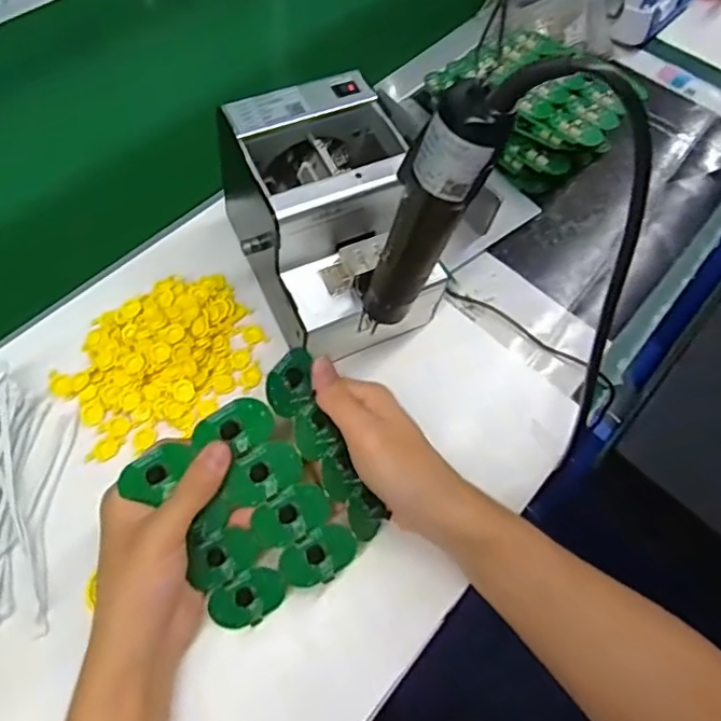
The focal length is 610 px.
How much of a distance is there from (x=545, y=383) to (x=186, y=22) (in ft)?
2.743

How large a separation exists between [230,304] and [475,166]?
11.10 inches

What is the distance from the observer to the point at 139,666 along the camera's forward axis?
36.5cm

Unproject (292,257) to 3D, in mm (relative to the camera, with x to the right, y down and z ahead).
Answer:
(-53, -80, 447)

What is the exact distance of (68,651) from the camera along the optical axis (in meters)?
0.418

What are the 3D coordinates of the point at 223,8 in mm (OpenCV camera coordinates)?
(-234, -602, 927)

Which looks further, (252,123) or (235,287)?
(235,287)

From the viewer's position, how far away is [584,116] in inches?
22.68

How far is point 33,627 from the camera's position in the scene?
1.360 ft

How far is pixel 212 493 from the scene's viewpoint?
381mm

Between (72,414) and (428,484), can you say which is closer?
(428,484)

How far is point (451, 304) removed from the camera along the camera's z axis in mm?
559

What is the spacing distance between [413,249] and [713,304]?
0.518 metres

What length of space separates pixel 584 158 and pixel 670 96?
0.578 ft

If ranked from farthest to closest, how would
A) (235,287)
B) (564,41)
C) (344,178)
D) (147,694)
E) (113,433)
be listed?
(564,41)
(235,287)
(113,433)
(344,178)
(147,694)

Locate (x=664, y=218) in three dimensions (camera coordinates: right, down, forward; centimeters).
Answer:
(30.2, -14.9, 62.3)

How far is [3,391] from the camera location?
444 mm

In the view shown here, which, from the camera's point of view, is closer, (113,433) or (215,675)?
(215,675)

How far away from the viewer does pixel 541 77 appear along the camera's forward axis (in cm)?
25.9

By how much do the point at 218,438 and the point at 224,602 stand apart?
0.389 ft

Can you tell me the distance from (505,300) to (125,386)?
1.108 feet

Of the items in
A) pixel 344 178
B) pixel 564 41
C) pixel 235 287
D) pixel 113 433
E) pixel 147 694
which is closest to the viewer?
pixel 147 694

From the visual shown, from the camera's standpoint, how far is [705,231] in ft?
2.042
